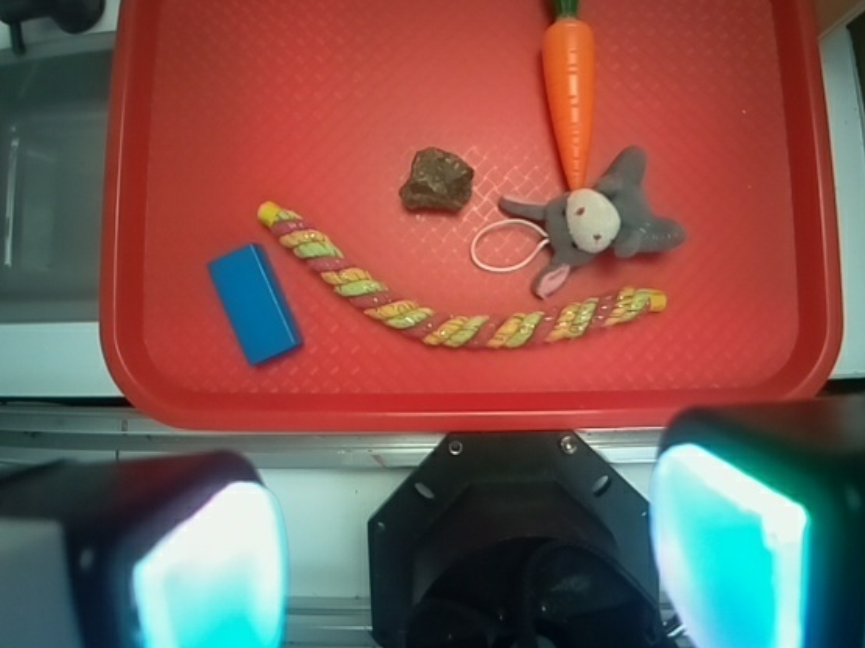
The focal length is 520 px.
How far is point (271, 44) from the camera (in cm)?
28.6
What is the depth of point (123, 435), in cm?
28.0
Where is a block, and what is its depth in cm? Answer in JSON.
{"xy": [253, 304], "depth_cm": 26.6}
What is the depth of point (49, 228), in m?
0.32
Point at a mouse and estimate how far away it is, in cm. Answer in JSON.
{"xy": [600, 221], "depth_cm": 24.5}
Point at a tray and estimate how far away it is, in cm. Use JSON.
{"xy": [187, 108], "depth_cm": 28.4}
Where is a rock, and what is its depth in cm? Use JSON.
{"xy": [437, 179], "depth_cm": 25.6}
